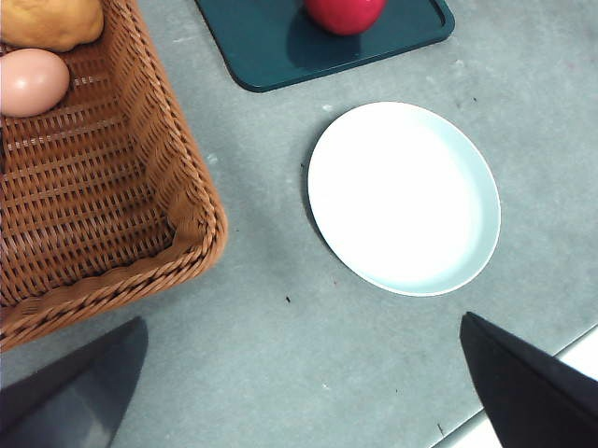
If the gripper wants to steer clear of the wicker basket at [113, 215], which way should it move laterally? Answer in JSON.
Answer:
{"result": "right"}
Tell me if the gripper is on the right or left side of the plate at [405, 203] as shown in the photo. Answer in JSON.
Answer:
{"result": "left"}
